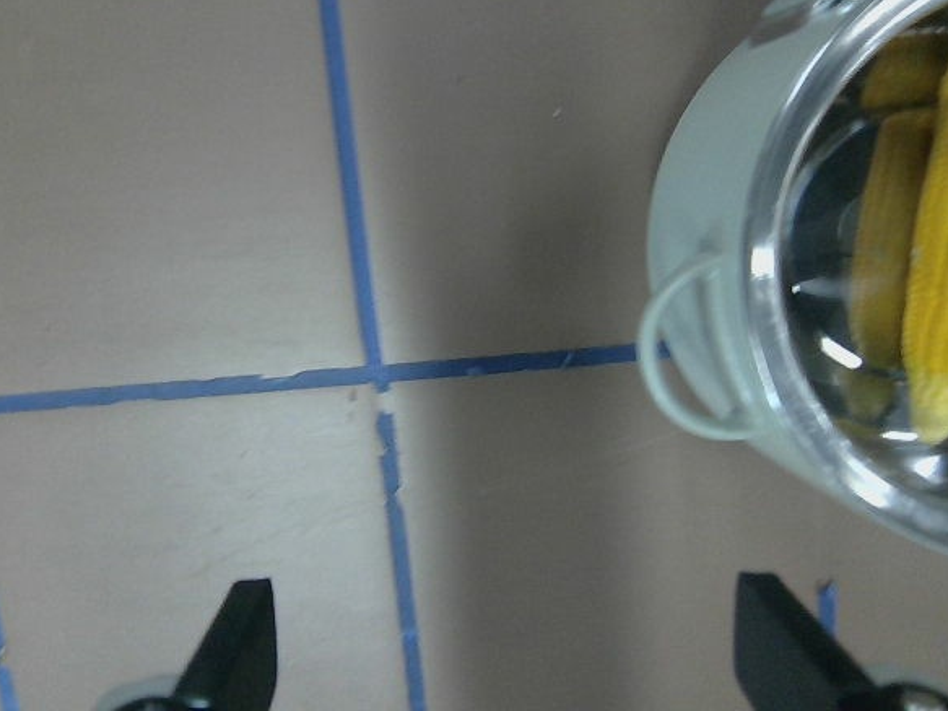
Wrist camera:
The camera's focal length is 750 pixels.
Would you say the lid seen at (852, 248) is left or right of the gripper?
The lid seen at (852, 248) is positioned to the gripper's right.
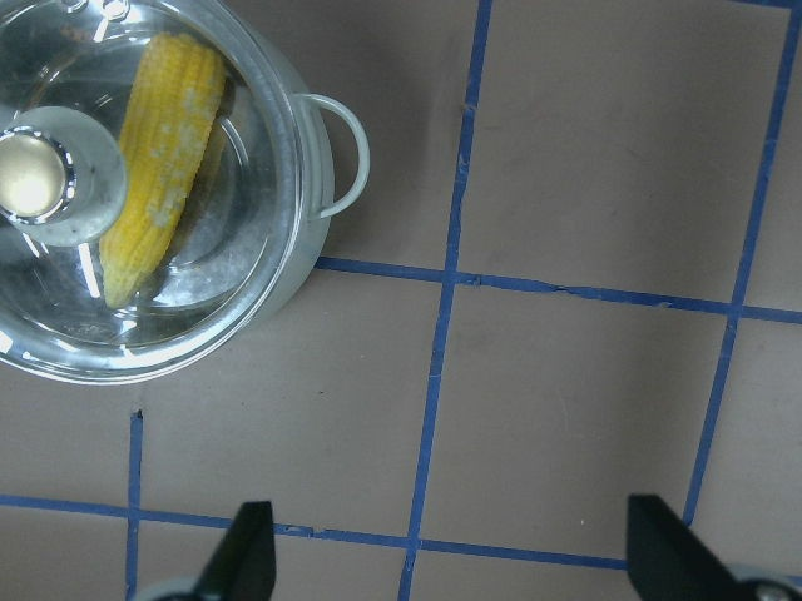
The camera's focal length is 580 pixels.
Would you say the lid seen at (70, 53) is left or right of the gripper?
The lid seen at (70, 53) is positioned to the gripper's left.
